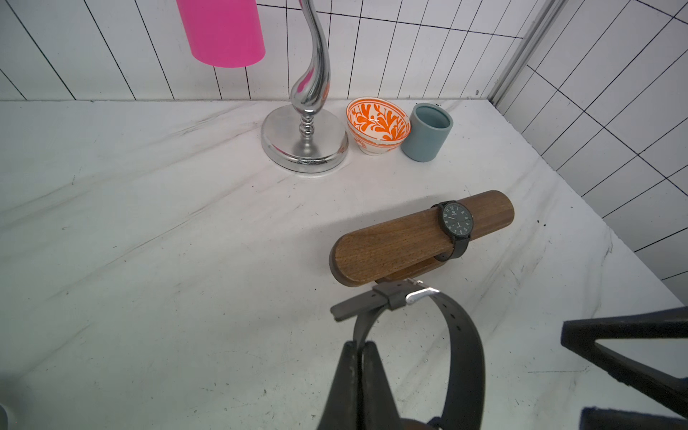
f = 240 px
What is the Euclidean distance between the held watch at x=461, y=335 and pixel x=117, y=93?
59.3 cm.

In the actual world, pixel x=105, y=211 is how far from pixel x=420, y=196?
42.3 cm.

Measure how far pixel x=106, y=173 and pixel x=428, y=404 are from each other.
46.1 cm.

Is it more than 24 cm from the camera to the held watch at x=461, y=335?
No.

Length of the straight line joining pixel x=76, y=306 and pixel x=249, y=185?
20.2 cm.

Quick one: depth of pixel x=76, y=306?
22.9 cm.

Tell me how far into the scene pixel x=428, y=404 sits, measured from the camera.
24.9 cm.

